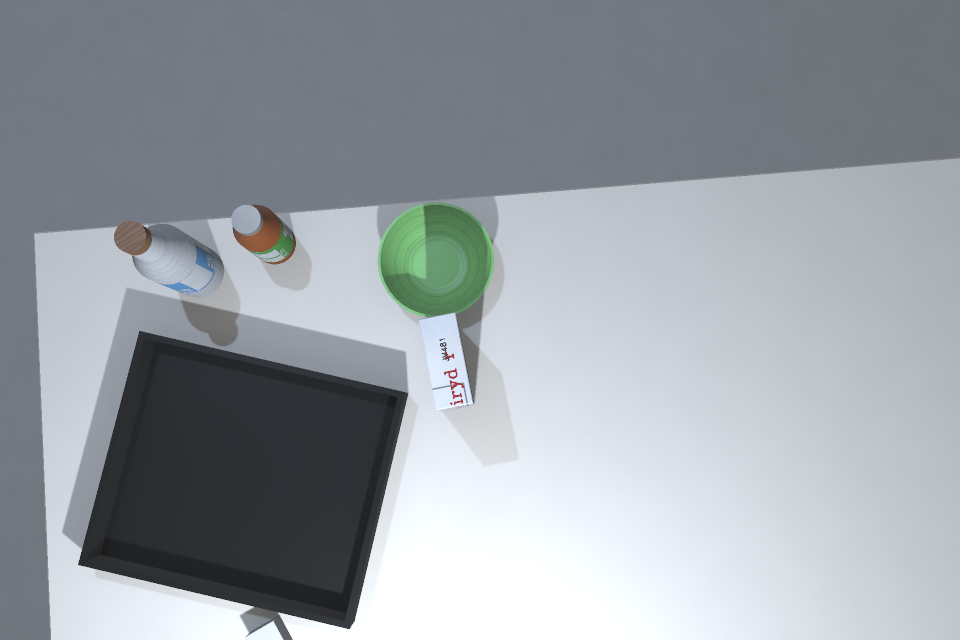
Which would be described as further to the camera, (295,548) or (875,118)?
(875,118)

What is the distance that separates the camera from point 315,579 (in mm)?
1148

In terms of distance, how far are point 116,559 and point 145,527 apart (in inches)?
1.82

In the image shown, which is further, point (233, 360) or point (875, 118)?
point (875, 118)

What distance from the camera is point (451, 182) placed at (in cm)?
210.9

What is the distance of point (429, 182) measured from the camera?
2.109 metres

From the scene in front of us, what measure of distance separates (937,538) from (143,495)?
898mm

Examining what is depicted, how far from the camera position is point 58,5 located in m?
2.147

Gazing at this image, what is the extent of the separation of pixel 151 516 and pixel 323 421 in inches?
8.67

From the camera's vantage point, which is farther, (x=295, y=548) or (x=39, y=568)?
(x=39, y=568)

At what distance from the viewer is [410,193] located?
2107 millimetres

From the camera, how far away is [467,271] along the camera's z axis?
1.178 m

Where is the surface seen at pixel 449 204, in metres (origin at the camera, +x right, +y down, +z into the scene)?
(-0.034, -0.130, 1.150)

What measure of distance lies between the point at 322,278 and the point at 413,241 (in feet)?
0.373

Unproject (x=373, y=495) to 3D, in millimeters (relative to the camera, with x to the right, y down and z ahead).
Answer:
(-120, 198, 1156)

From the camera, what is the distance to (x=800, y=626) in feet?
3.754

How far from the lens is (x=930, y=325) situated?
3.859 ft
